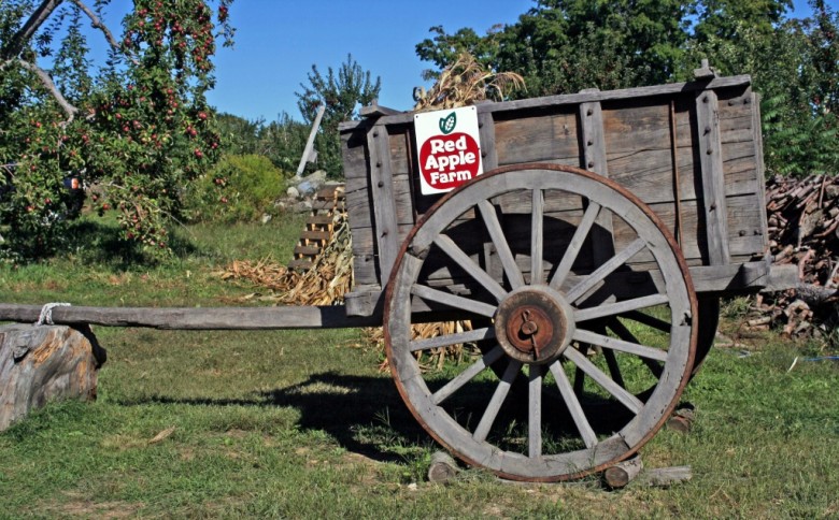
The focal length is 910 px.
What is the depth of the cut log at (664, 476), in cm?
464.5
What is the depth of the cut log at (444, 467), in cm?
477.7
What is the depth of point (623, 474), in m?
4.531
